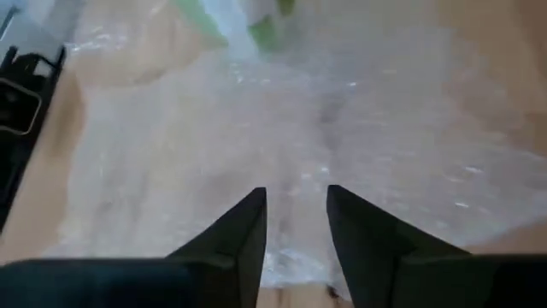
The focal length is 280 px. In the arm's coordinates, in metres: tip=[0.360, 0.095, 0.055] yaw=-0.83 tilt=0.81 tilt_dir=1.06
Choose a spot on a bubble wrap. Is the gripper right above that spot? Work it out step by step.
Bubble wrap: pixel (338, 111)
Going straight down, the gripper lands at: (321, 222)
Offset right in the image ≈ 0.016 m
Offset up in the image ≈ 0.071 m
Image right, in the arm's axes = (cos(yaw), sin(yaw)) = (cos(-0.83), sin(-0.83)) = (0.675, -0.738)
Image up, in the arm's axes = (-sin(yaw), cos(yaw)) = (0.738, 0.675)
Move = offset right × image right + offset up × image up = 0.016 × (0.675, -0.738) + 0.071 × (0.738, 0.675) = (0.063, 0.036) m
New position = tip + move = (0.360, 0.095) + (0.063, 0.036) = (0.423, 0.131) m
Length of the move = √(0.063² + 0.036²) = 0.073 m
Lined up (within 0.02 m)? 0.073 ≥ 0.02, so no
